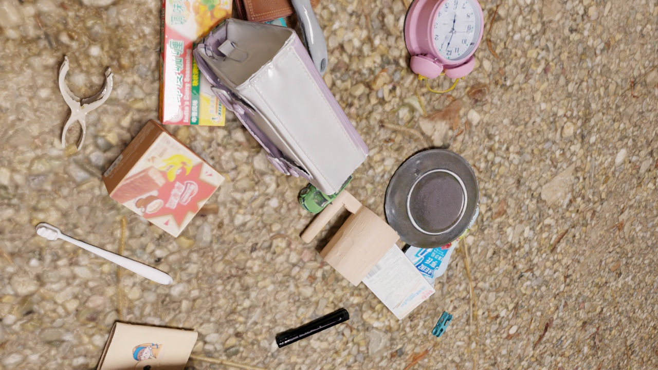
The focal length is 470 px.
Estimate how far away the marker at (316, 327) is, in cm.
78.9
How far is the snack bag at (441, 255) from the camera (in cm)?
86.4
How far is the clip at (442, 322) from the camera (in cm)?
96.0
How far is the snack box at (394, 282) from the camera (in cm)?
82.3
